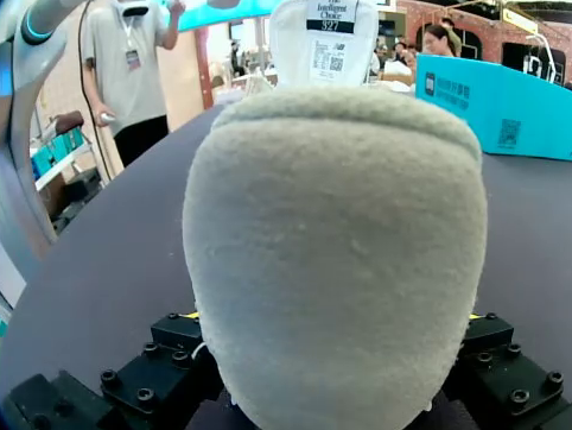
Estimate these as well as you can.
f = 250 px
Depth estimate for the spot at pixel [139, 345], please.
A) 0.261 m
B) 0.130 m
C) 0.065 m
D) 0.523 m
B)
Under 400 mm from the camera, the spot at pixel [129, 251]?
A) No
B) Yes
B)
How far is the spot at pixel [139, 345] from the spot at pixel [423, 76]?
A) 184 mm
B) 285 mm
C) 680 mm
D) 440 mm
C)
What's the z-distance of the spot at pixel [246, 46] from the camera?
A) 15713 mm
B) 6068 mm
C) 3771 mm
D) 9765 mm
C)
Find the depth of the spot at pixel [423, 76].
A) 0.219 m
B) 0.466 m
B)
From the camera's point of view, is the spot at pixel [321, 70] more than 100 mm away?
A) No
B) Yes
B)
